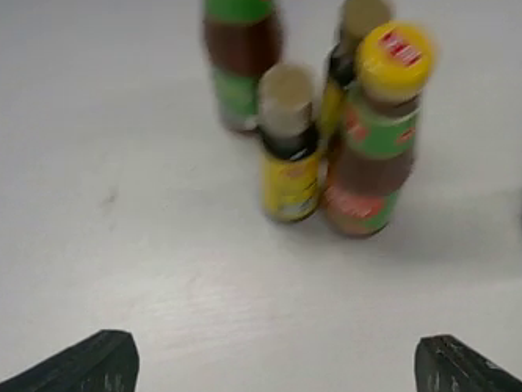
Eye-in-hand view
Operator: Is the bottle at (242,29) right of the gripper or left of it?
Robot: left
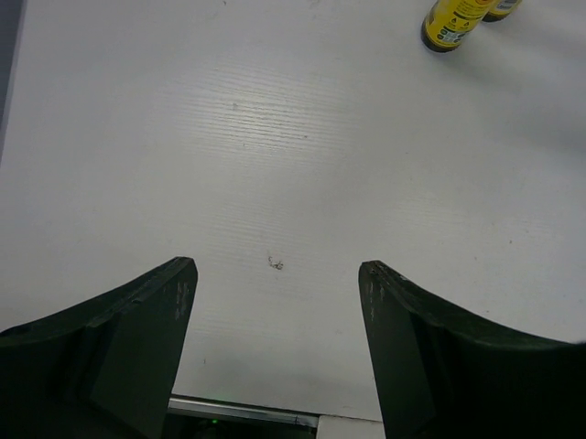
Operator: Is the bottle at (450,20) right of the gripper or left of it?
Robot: right
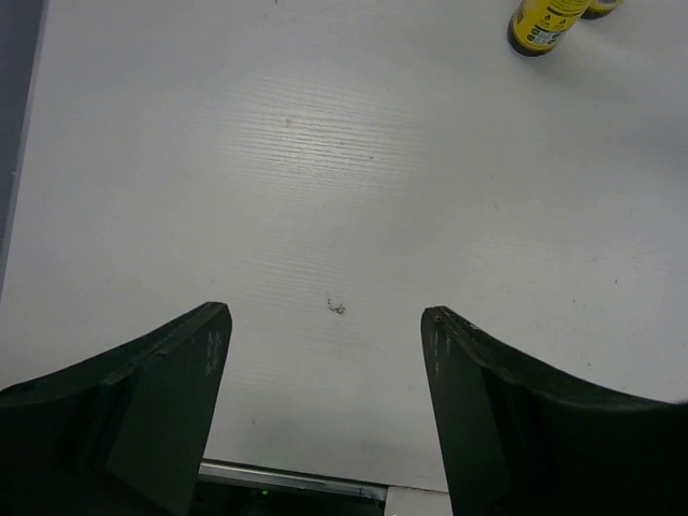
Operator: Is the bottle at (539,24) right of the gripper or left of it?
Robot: right
